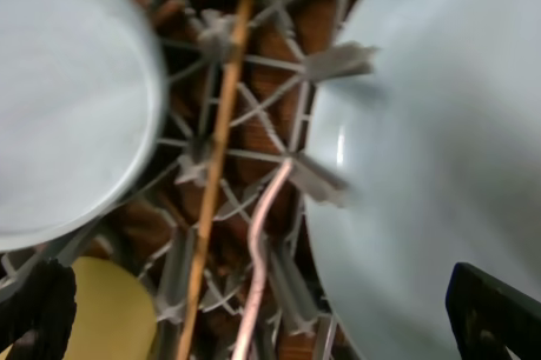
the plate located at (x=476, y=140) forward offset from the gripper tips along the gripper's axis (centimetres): 6.3
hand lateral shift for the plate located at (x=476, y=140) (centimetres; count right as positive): +8.4
